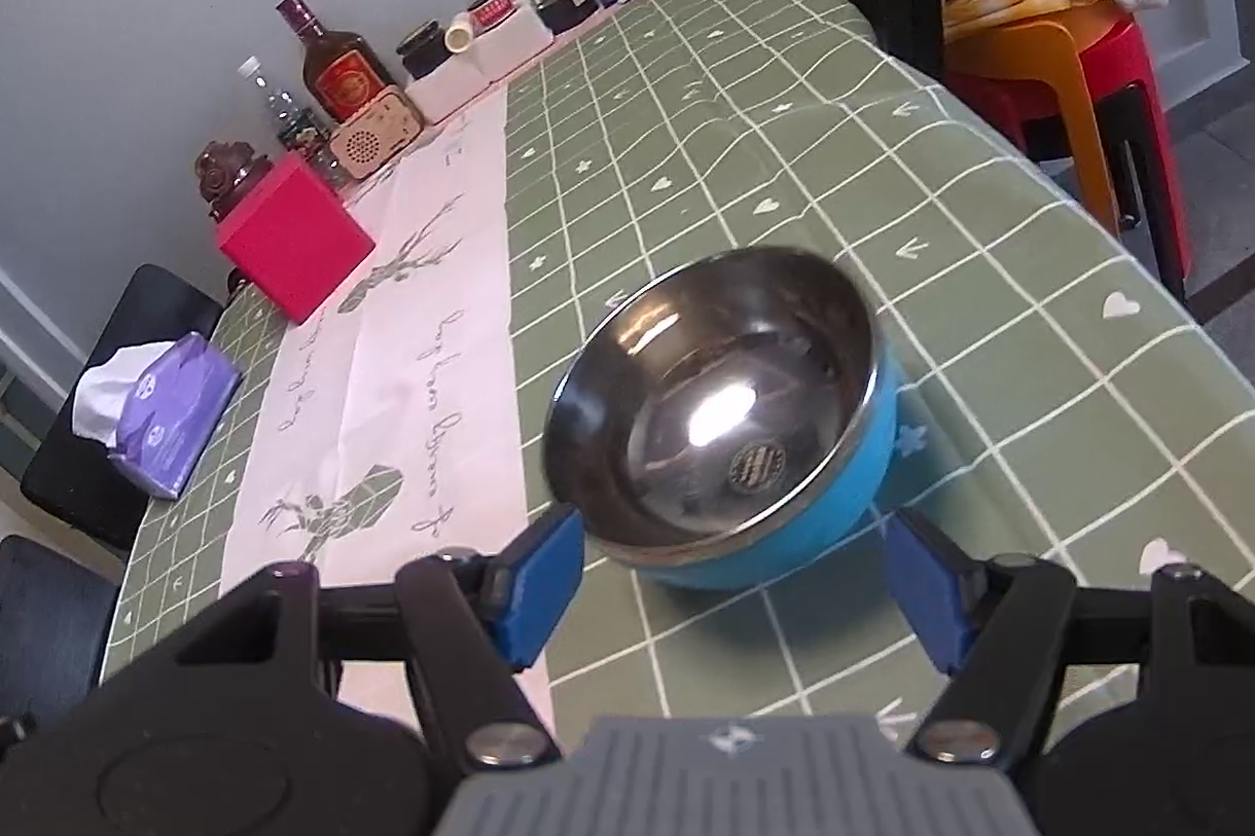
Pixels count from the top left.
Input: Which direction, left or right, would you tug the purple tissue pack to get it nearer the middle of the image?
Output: right
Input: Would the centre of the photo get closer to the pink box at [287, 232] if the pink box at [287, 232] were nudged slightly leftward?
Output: no
